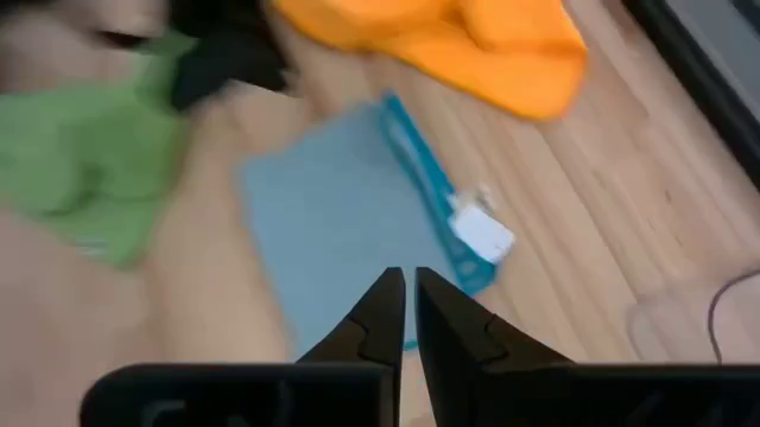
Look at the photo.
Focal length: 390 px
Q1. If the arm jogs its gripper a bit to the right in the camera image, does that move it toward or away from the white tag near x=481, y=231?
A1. Toward

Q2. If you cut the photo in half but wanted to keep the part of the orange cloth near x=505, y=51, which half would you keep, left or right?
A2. Right

